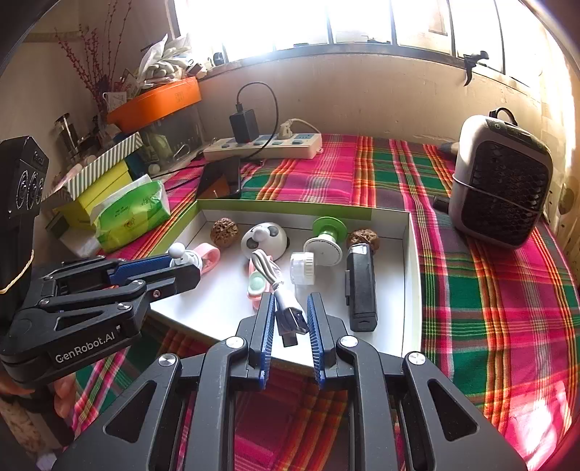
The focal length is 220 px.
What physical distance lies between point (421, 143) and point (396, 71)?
0.178m

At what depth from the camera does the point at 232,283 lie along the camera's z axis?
20.1 centimetres

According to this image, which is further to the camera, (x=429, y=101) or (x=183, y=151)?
(x=183, y=151)

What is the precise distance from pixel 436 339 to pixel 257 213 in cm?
21.2

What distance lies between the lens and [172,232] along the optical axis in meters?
0.223

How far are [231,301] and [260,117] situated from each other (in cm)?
49.7

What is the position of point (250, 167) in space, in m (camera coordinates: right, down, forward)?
(-0.069, -0.137, 0.383)

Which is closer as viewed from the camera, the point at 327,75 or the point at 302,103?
the point at 327,75

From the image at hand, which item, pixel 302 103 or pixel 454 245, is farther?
pixel 302 103

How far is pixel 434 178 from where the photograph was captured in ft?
0.934

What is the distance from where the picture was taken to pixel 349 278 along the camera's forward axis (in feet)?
0.533

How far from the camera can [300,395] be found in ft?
0.410

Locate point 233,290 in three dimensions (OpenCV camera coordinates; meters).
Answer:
(-0.050, 0.042, 0.195)

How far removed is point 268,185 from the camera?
0.321 m

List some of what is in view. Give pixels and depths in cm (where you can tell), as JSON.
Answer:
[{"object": "white cable", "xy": [286, 315]}, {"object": "small grey fan heater", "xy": [502, 181]}, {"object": "orange tray", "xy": [156, 103], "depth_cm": 36.5}]

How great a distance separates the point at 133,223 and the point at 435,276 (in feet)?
1.248

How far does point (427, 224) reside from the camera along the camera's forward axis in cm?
21.7

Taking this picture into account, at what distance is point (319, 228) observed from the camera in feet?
0.665
